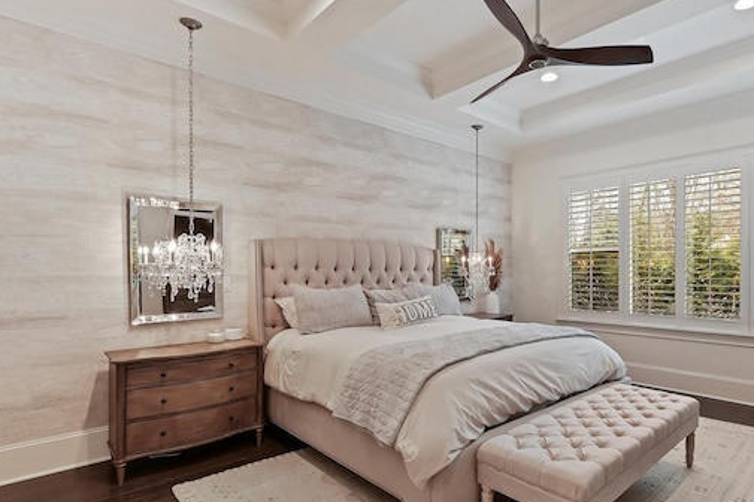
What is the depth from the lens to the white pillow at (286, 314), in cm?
376.2
